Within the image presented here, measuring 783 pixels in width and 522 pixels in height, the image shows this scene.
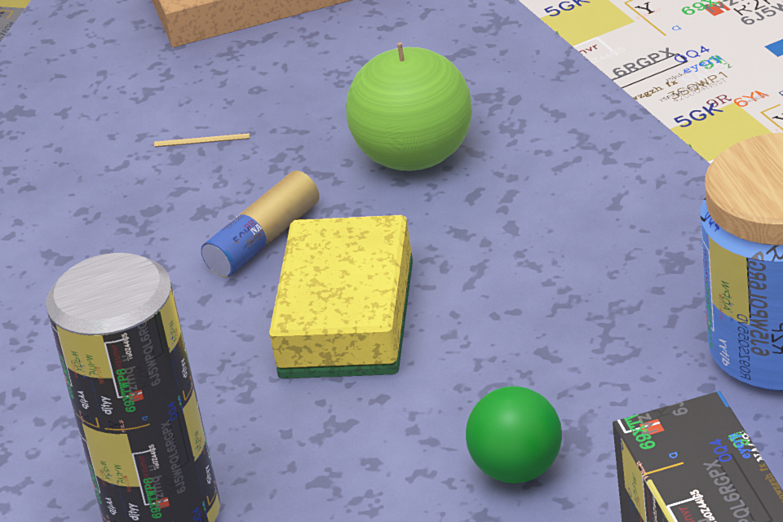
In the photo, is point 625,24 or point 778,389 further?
point 625,24

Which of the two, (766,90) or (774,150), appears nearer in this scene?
(774,150)

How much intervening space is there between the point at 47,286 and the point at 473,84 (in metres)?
0.265

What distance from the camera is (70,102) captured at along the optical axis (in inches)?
55.77

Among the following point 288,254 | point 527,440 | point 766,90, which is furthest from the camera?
point 766,90

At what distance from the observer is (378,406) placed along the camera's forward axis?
3.858ft

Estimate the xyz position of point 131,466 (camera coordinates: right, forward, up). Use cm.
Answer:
(-11.1, 107.8, -8.8)

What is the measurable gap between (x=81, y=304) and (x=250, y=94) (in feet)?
1.235

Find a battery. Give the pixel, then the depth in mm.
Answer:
(259, 223), 1272 mm

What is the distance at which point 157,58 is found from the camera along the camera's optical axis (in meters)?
1.442

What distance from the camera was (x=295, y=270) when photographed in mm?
1218

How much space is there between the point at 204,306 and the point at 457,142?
0.160m

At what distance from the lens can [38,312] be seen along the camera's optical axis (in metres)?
1.266

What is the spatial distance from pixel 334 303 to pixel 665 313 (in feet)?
0.519

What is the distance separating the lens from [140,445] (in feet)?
3.516

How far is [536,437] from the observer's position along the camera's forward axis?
109.7 cm

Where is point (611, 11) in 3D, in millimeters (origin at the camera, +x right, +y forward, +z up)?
(124, 1422, 141)

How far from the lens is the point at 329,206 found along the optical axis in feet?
4.287
